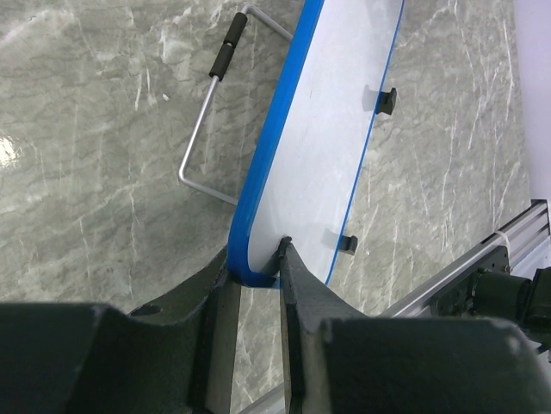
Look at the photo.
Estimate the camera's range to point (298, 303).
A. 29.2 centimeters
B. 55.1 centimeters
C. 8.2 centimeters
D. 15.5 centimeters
C. 8.2 centimeters

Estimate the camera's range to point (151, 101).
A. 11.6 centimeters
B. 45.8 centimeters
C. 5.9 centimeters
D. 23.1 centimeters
D. 23.1 centimeters

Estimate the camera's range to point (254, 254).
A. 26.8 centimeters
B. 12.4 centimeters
B. 12.4 centimeters

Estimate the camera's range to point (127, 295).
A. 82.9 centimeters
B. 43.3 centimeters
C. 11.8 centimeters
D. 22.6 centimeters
D. 22.6 centimeters

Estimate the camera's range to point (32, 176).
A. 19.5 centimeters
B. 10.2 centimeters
A. 19.5 centimeters

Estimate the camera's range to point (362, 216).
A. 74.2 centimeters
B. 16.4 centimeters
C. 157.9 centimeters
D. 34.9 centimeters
D. 34.9 centimeters

